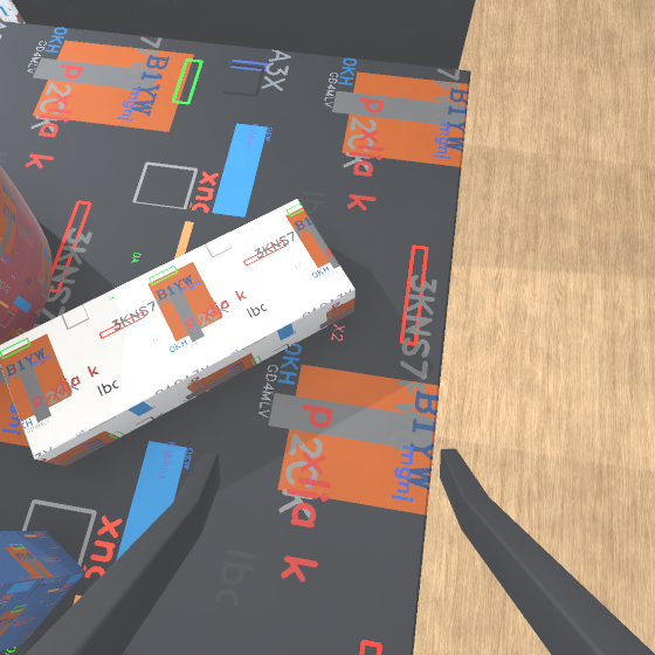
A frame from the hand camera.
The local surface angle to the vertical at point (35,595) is 0°.
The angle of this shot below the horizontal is 69°.
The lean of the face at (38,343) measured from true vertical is 90°.
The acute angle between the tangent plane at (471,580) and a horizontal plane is 0°.
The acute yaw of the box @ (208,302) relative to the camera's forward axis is 65°.
